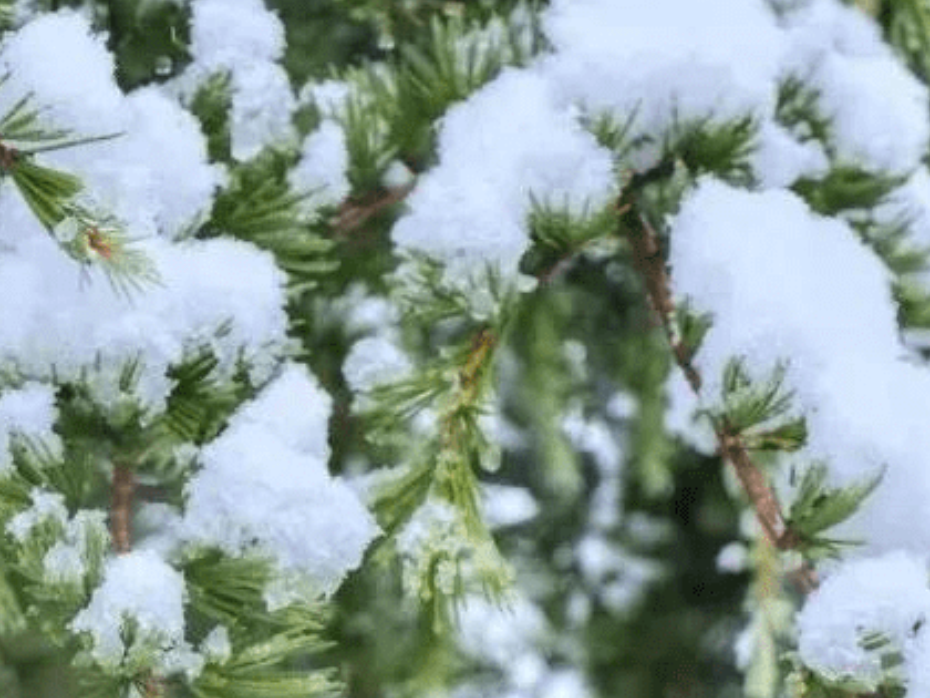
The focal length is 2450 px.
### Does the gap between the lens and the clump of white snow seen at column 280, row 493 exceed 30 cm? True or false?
True

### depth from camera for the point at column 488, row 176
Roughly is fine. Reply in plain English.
It's 79 cm away.

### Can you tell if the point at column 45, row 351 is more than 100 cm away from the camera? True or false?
False

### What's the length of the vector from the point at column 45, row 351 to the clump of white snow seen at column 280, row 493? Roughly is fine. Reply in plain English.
Approximately 9 cm.

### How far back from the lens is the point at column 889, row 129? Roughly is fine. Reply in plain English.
Roughly 85 cm from the viewpoint.

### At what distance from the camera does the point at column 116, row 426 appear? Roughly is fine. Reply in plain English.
Roughly 75 cm from the viewpoint.

